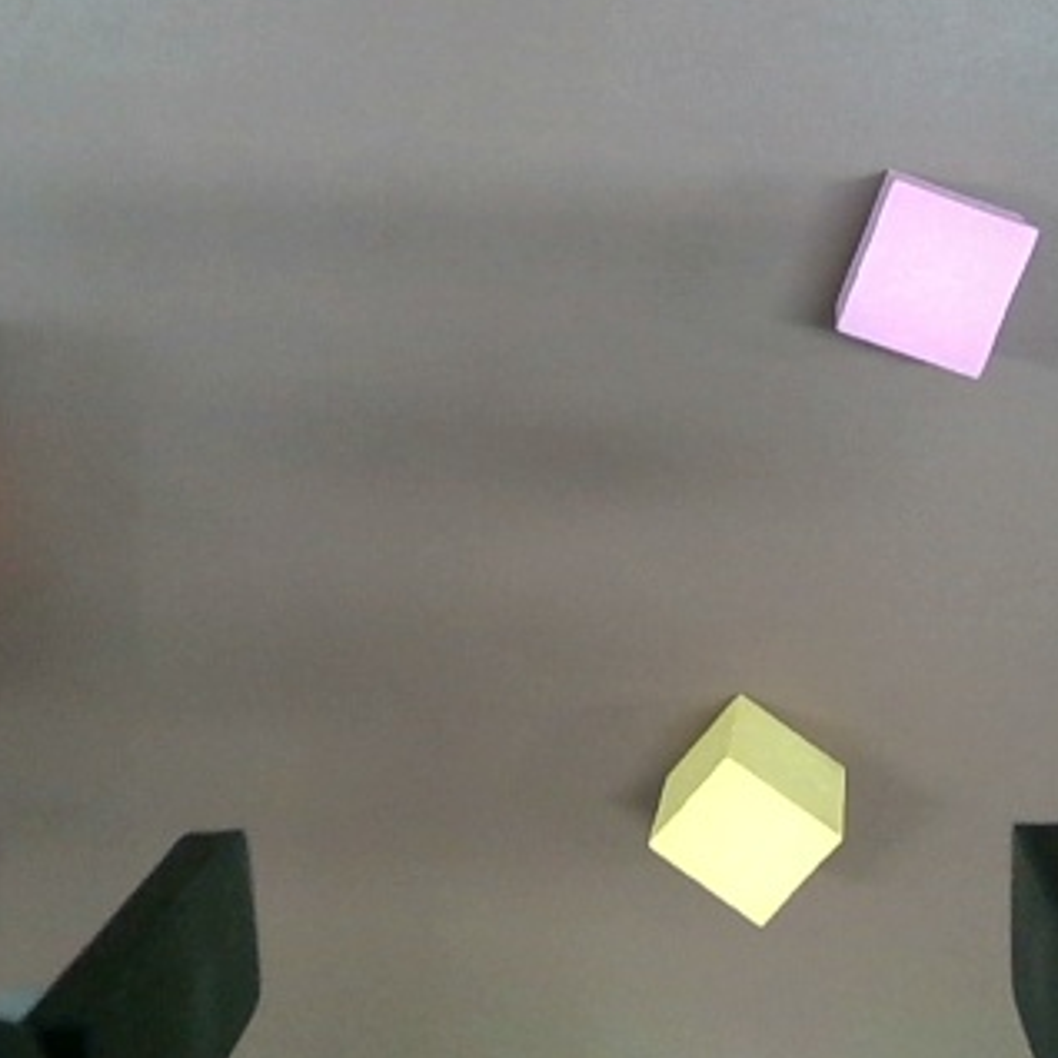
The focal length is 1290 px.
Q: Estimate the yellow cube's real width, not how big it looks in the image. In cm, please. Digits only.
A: 8.1
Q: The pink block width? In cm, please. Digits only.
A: 6.3
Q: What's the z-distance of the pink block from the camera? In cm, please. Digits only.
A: 49.1
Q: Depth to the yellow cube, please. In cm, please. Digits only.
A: 55.6
